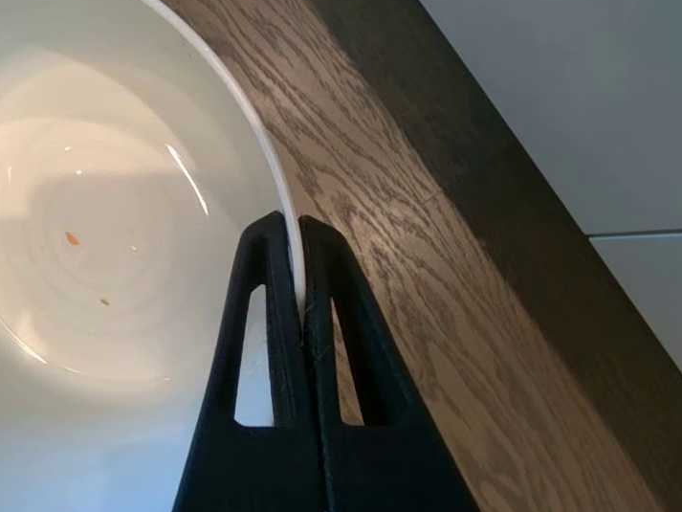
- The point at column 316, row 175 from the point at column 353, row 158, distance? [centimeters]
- 4.2 cm.
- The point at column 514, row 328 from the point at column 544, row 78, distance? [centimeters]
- 28.1 cm.
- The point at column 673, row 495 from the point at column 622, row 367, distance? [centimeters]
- 13.7 cm.
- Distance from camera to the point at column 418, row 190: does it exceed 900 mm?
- No.
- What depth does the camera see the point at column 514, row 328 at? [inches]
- 25.9 in.
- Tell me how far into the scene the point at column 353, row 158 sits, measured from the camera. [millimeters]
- 640 mm.
